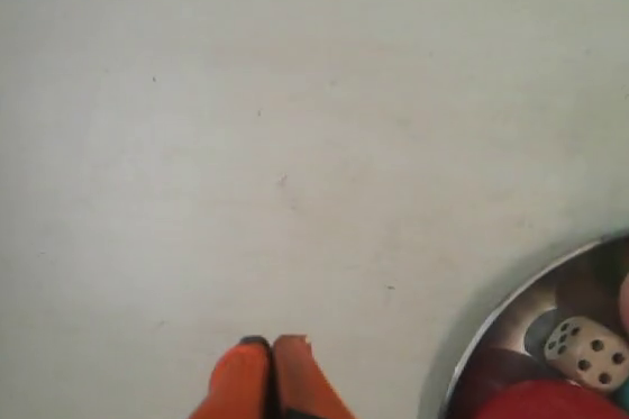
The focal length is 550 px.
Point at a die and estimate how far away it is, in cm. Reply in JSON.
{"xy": [586, 352], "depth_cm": 27.2}
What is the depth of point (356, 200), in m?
0.311
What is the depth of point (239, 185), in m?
0.316
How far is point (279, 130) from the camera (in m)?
0.317
